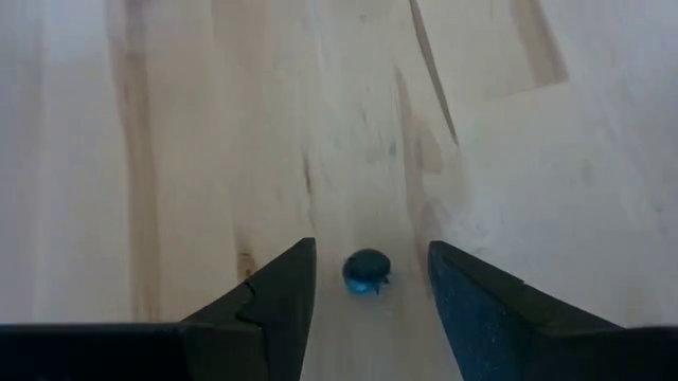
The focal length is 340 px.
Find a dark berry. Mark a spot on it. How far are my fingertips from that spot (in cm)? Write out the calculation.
Where the fingertips would meet: at (373, 253), depth ≈ 11.0 cm
Dark berry: at (367, 271), depth ≈ 11.0 cm
Forward = object depth - fingertip depth = 11.0 - 11.0 = 0.0 cm
Right of the fingertips ≈ -0.2 cm
Down from the fingertips ≈ 0.6 cm
Distance = √(forward² + right² + down²) = √(0.0² + (-0.2)² + 0.6²) = 0.6 cm
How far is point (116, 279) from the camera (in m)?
0.13
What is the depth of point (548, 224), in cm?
11.3
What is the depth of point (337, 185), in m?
0.13
